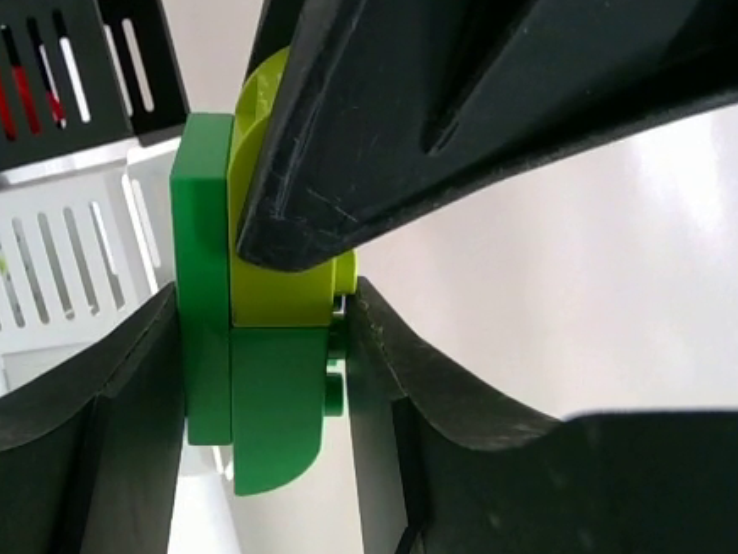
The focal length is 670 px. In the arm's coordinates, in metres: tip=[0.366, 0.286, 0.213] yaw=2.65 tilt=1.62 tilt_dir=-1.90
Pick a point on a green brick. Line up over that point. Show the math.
Green brick: at (203, 288)
Going straight down, the gripper lands: left of the image
Error right in the image ≈ -0.019 m (as if seen from straight overhead; perspective puts the point's pixel right of the landing spot)
Error up in the image ≈ -0.015 m
Image right, in the arm's axes = (cos(yaw), sin(yaw)) = (cos(2.65), sin(2.65)) = (-0.882, 0.472)
Image up, in the arm's axes = (-sin(yaw), cos(yaw)) = (-0.472, -0.882)
Move = error right × image right + error up × image up = -0.019 × (-0.882, 0.472) + (-0.015) × (-0.472, -0.882) = (0.024, 0.004) m
Goal = tip + move = (0.366, 0.286) + (0.024, 0.004) = (0.390, 0.290) m
Length of the move = √(0.024² + 0.004²) = 0.024 m
Already lined up (within 0.02 m)? 0.024 ≥ 0.02, so no
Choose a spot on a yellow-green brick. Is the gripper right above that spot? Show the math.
Yellow-green brick: at (285, 288)
Going straight down, the gripper lands: left of the image
Error right in the image ≈ -0.015 m (as if seen from straight overhead; perspective puts the point's pixel right of the landing spot)
Error up in the image ≈ -0.015 m
Image right, in the arm's axes = (cos(yaw), sin(yaw)) = (cos(2.65), sin(2.65)) = (-0.882, 0.472)
Image up, in the arm's axes = (-sin(yaw), cos(yaw)) = (-0.472, -0.882)
Move = error right × image right + error up × image up = -0.015 × (-0.882, 0.472) + (-0.015) × (-0.472, -0.882) = (0.020, 0.006) m
Goal = tip + move = (0.366, 0.286) + (0.020, 0.006) = (0.386, 0.292) m
Length of the move = √(0.020² + 0.006²) = 0.021 m
Lined up (within 0.02 m)? 0.021 ≥ 0.02, so no
